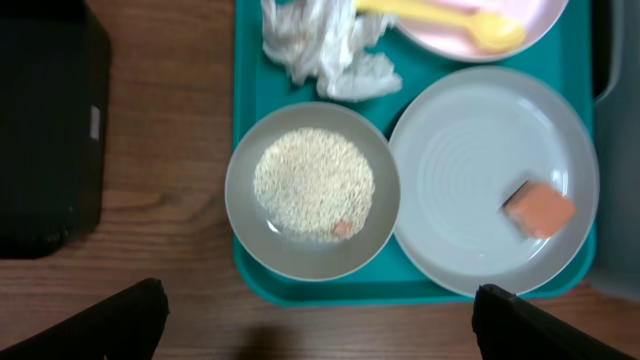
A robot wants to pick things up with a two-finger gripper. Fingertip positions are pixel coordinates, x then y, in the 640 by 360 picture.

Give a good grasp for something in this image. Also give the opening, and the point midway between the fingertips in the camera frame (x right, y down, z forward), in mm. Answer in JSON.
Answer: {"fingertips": [[506, 234], [557, 185]], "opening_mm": 63, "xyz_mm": [179, 24, 274]}

